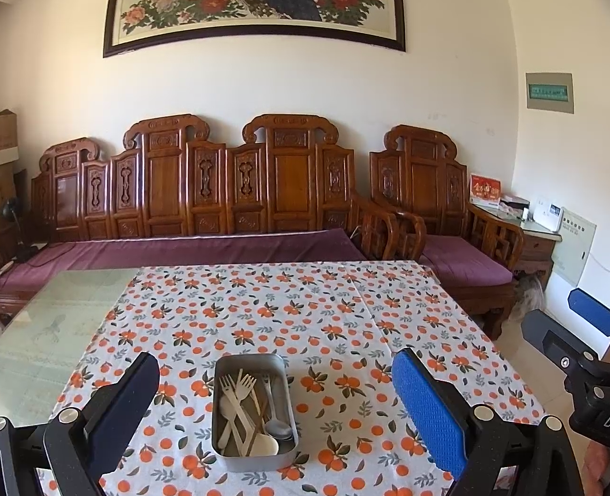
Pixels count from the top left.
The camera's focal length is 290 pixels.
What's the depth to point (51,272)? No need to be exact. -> 101 cm
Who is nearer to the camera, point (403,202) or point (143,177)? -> point (143,177)
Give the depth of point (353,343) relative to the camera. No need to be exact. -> 61 cm
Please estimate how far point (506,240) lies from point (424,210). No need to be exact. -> 55 cm
